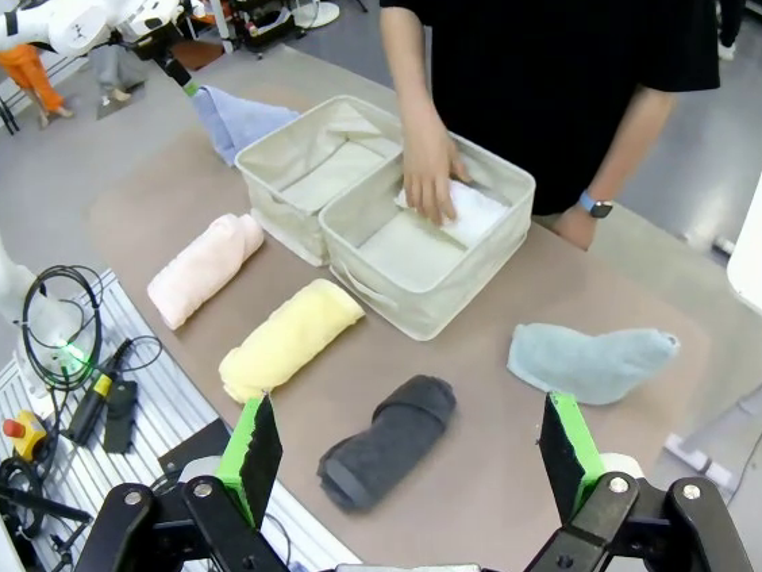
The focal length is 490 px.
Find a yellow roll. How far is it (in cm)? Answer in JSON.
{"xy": [301, 327], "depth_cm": 67.6}
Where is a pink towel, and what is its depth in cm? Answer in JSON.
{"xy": [212, 260], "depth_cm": 76.1}
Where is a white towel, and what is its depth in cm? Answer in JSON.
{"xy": [476, 210], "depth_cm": 78.3}
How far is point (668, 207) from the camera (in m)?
2.079
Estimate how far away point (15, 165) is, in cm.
256.3
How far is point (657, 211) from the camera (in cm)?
206.8
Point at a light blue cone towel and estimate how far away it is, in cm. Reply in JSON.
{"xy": [593, 368], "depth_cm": 57.8}
